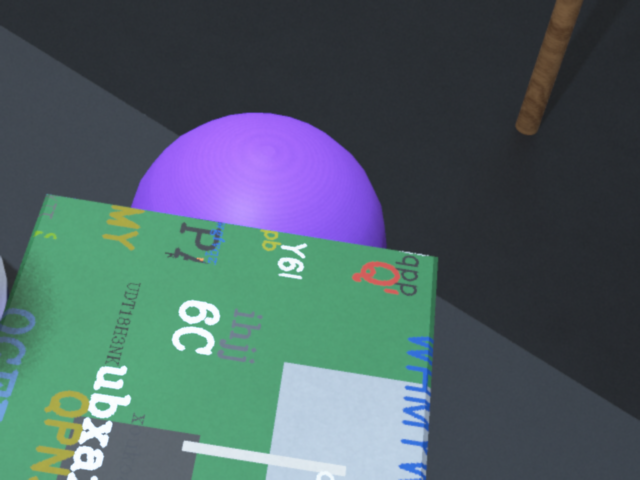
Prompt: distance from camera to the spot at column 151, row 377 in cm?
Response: About 16.3cm

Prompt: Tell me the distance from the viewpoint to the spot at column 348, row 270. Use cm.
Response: About 18.0cm

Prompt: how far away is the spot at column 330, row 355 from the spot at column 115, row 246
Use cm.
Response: About 3.6cm

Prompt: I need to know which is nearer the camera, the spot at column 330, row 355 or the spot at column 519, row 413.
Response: The spot at column 330, row 355

